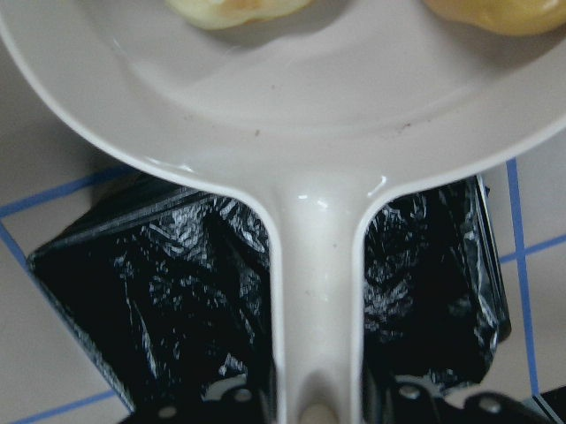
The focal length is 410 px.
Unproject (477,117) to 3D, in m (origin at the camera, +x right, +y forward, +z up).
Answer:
(0.081, 0.171, 0.040)

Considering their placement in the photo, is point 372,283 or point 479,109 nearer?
point 479,109

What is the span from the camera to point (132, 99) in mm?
175

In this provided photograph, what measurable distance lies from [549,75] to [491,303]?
0.763ft

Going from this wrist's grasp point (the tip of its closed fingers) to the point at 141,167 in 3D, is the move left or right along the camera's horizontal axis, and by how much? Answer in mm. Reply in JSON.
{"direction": "left", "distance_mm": 62}

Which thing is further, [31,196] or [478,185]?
[31,196]

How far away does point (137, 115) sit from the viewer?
0.555 ft

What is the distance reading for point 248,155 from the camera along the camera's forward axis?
0.579 ft

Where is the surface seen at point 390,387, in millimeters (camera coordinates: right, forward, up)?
(30, 118, -50)

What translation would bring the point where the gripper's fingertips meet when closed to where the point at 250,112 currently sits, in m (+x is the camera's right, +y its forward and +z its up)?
(-0.028, 0.032, 0.105)

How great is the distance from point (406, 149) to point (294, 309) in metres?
0.08

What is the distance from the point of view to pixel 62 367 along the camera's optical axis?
427 millimetres

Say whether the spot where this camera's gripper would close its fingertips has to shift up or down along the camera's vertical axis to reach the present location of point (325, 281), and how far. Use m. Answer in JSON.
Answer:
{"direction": "up", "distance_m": 0.034}

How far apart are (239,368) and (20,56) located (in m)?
0.32

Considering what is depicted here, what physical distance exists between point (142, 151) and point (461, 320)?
306 millimetres

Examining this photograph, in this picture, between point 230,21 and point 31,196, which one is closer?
point 230,21

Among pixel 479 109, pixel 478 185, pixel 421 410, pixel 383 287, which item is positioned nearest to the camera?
pixel 421 410

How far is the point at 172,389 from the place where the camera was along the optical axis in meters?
0.36

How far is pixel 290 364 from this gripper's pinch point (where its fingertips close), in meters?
0.02

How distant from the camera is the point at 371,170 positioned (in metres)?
0.17

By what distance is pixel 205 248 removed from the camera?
0.33 metres

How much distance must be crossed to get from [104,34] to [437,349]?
342 mm

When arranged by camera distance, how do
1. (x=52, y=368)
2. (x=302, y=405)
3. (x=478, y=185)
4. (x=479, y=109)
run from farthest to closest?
(x=52, y=368) → (x=478, y=185) → (x=479, y=109) → (x=302, y=405)

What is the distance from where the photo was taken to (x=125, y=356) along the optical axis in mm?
334

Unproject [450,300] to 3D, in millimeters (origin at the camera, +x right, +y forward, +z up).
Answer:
(139, 343, -73)

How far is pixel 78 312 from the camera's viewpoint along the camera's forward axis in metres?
0.31
